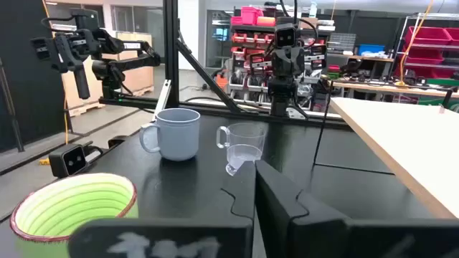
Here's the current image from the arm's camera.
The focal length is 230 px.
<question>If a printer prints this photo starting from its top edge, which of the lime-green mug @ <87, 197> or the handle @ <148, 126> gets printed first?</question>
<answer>The handle</answer>
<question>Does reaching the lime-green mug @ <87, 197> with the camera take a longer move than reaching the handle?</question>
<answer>No</answer>
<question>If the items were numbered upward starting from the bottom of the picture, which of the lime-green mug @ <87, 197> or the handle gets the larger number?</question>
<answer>The handle</answer>
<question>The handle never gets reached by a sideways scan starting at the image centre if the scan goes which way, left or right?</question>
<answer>Right</answer>
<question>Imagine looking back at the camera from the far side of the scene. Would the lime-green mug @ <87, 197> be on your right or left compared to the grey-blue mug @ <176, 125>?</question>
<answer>Right</answer>
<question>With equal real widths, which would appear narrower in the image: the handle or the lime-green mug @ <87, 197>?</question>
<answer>The handle</answer>
